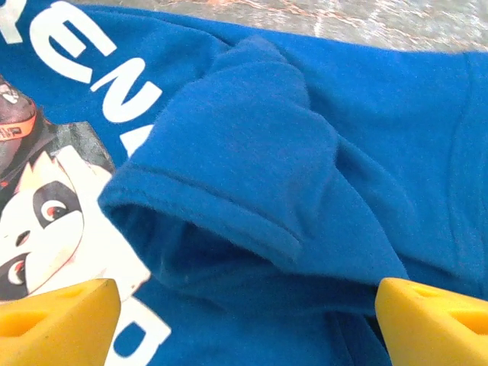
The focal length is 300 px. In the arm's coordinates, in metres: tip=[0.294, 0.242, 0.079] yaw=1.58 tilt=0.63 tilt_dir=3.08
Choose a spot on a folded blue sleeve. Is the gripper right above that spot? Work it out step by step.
Folded blue sleeve: pixel (229, 152)
Spot straight below the gripper: (245, 281)
Error right in the image ≈ -0.006 m
Error up in the image ≈ 0.043 m
Image right, in the arm's axes = (cos(yaw), sin(yaw)) = (cos(1.58), sin(1.58)) = (-0.009, 1.000)
Image up, in the arm's axes = (-sin(yaw), cos(yaw)) = (-1.000, -0.009)
Move = error right × image right + error up × image up = -0.006 × (-0.009, 1.000) + 0.043 × (-1.000, -0.009) = (-0.043, -0.006) m
New position = tip + move = (0.294, 0.242) + (-0.043, -0.006) = (0.251, 0.236) m
Length of the move = √((-0.043)² + (-0.006)²) = 0.043 m
Lined up (within 0.02 m)? 0.043 ≥ 0.02, so no
